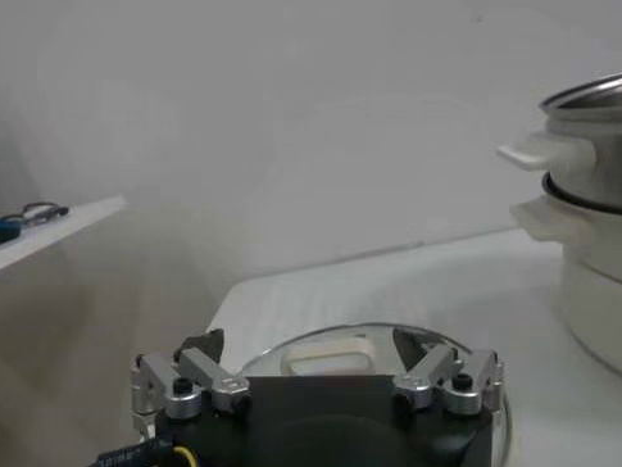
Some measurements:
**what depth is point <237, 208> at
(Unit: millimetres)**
738 millimetres

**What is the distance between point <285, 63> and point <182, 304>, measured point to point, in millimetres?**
479 millimetres

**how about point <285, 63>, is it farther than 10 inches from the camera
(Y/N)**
Y

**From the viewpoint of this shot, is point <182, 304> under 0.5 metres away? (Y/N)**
N

